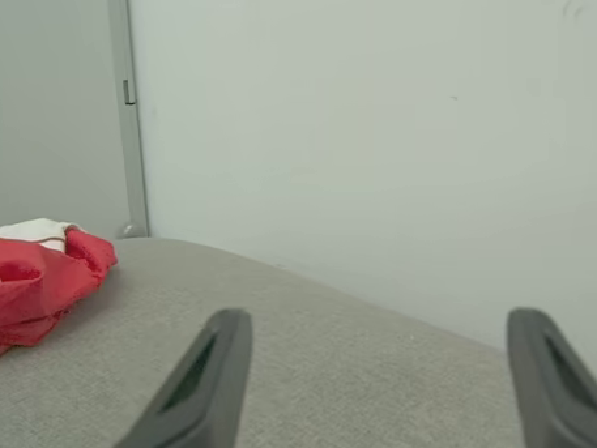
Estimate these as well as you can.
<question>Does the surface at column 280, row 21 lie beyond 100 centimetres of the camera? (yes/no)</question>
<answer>no</answer>
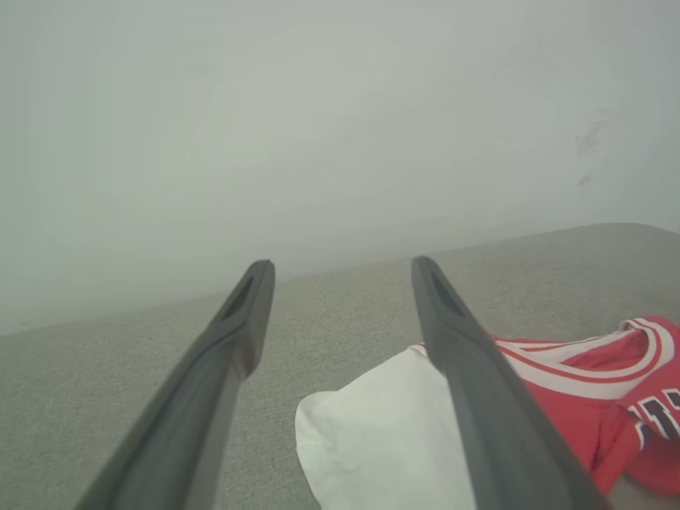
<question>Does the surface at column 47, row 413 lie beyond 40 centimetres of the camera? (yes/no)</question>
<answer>no</answer>
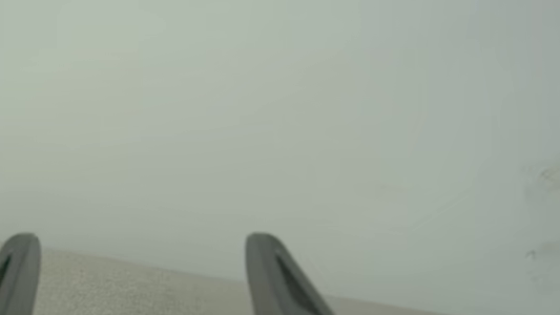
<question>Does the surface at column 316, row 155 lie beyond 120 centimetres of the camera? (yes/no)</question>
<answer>no</answer>
